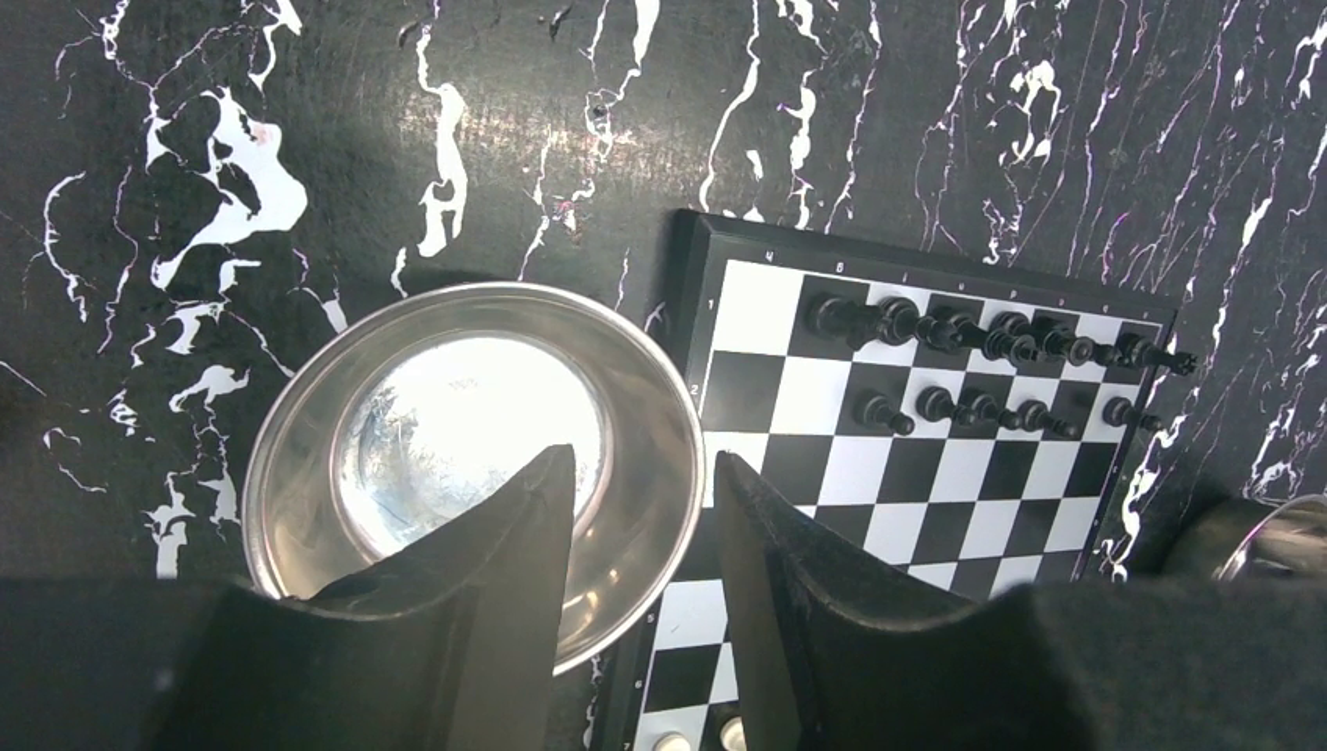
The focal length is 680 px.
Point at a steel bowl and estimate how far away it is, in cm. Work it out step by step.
Position in the image: (490, 371)
Edges: (275, 405), (697, 518)
Size in pixels = √((697 − 275)² + (518 − 405)²) = 437 px
True size ≈ 13.5 cm
Distance from the camera = focal length × true size ÷ size in pixels = 680 × 13.5 ÷ 437 = 21.0 cm
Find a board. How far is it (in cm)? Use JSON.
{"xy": [969, 504], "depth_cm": 32.5}
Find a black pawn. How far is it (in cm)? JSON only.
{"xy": [938, 407], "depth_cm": 29.1}
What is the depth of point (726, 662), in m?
0.30
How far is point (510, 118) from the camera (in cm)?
21.5
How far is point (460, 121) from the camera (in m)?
0.21
